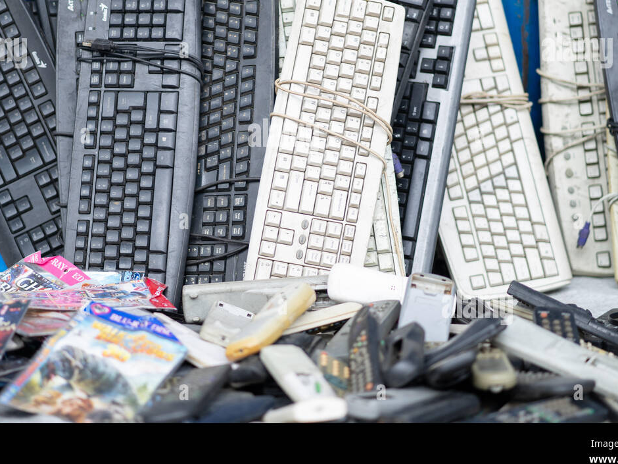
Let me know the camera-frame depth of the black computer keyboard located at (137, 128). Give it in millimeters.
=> About 1522 mm.
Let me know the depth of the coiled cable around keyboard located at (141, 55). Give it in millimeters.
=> About 1547 mm.
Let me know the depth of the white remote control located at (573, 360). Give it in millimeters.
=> About 1188 mm.
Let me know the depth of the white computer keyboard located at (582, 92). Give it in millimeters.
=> About 1718 mm.
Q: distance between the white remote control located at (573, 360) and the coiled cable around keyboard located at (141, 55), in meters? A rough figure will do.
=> It comes to 0.70 m.
